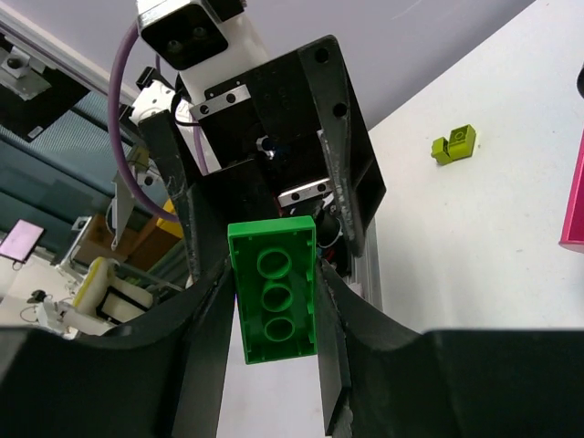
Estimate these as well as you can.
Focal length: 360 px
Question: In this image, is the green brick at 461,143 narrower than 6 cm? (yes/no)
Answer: Yes

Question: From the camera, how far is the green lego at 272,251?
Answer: That's 13.0 cm.

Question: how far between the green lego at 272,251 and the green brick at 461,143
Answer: My estimate is 51.8 cm.

